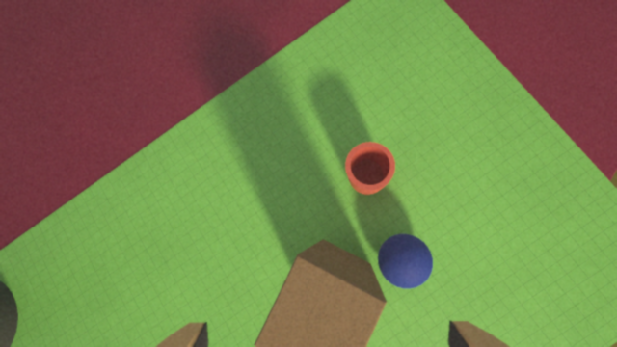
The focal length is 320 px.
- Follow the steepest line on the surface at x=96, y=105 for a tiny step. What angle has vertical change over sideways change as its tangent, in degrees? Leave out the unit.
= 0
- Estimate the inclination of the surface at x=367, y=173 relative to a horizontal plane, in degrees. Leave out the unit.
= 0
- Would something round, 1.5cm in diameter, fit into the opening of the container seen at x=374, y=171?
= yes
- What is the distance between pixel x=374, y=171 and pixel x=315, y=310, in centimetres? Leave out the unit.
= 16.3
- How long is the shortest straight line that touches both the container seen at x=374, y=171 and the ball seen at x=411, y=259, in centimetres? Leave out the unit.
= 3.8
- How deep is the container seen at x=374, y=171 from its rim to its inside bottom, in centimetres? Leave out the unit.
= 4.6
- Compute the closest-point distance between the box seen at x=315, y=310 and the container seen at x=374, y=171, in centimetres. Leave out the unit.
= 5.1
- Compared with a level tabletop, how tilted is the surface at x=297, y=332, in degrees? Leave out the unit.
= 0
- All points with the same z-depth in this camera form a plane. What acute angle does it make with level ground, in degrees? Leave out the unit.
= 12
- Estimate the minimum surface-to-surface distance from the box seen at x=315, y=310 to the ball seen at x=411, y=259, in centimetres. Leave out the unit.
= 0.5
